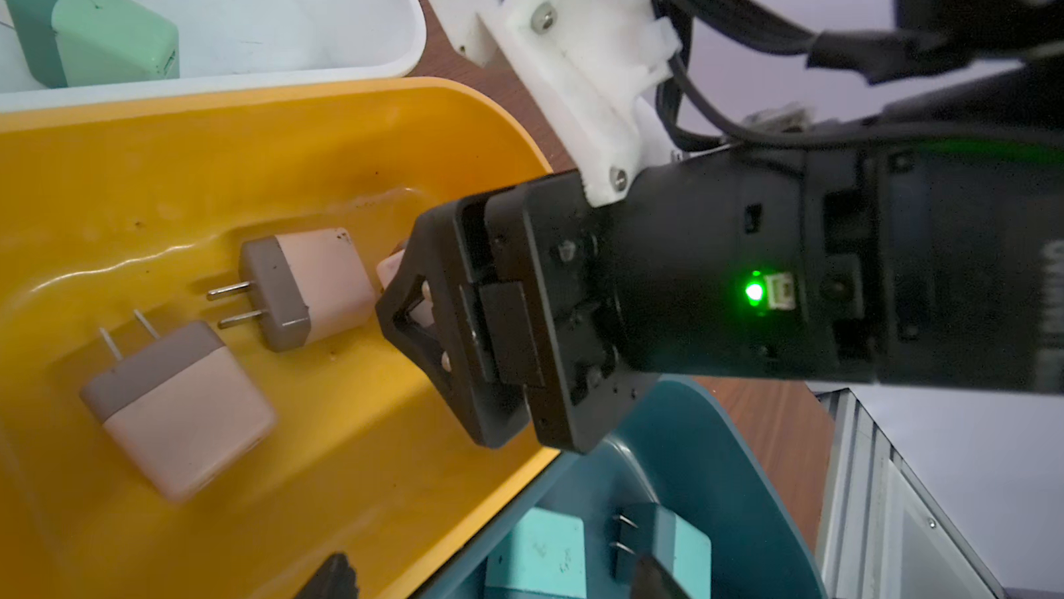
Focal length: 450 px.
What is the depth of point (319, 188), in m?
0.216
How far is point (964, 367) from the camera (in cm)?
7.7
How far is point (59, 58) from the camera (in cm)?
16.8
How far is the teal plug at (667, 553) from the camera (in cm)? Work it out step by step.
Physical size ≈ 5.0 cm
Edges: (619, 535), (711, 570)
Apparent size = sqrt((711 - 619)^2 + (570 - 535)^2) = 98 px
Distance = focal length * physical size / apparent size = 450 * 5.0 / 98 = 23.0 cm
